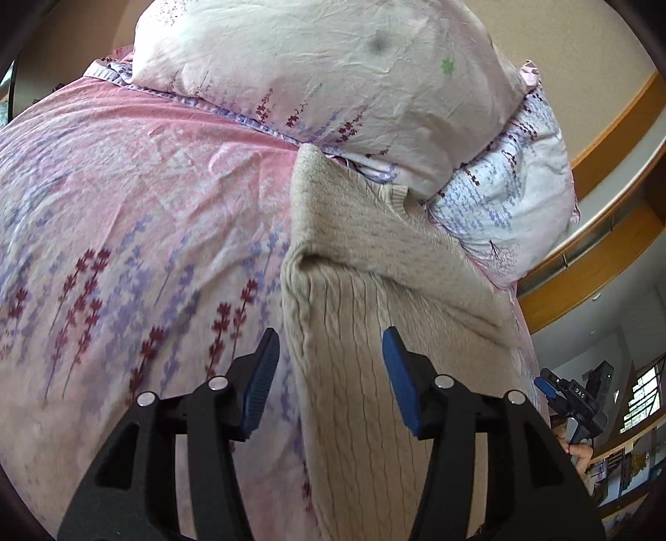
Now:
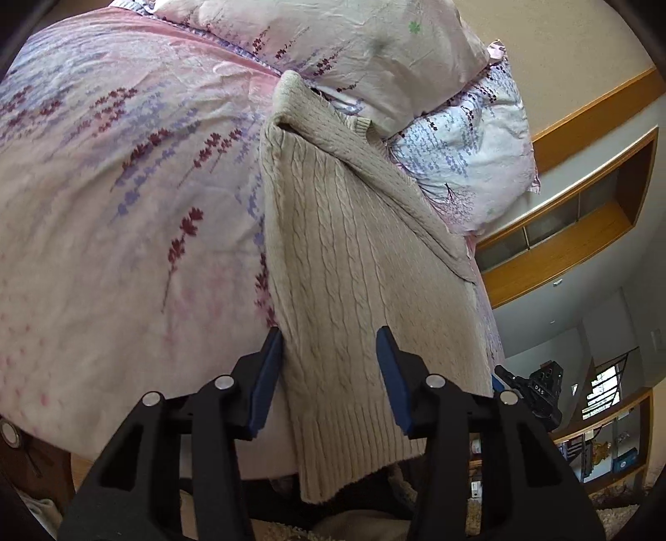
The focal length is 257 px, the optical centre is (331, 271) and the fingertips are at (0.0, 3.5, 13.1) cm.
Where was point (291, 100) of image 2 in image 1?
[313, 200]
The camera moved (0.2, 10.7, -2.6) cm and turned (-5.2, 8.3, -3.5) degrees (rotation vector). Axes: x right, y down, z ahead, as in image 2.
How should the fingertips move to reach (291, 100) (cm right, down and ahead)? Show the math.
Match in image 1: (313, 200)
Lens distortion: too large to triangulate
Depth by eye ≈ 23.7 cm
Right of the camera ≈ -4.5 cm
Down from the camera ≈ -19.2 cm
From the fingertips = (right, down, depth) − fingertips = (-4.5, -19.2, 23.7) − (0.0, 3.5, 13.1) = (-4.5, -22.7, 10.6) cm
Between the fingers? no
